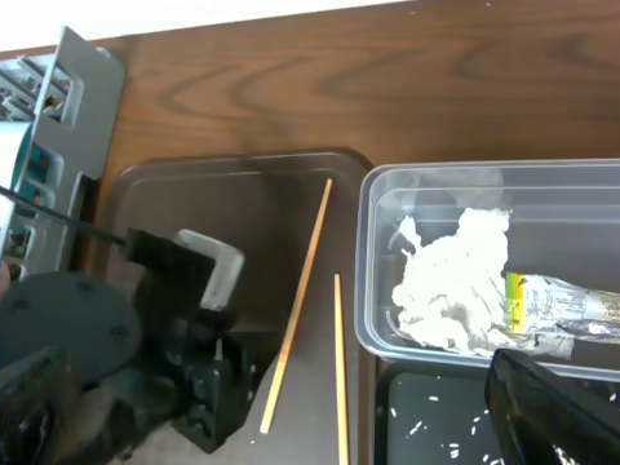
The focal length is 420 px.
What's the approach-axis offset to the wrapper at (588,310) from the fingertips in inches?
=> approximately 7.0 inches
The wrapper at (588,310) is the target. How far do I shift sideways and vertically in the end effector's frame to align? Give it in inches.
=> right: 8.9 inches and down: 4.2 inches
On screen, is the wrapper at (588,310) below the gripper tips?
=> no
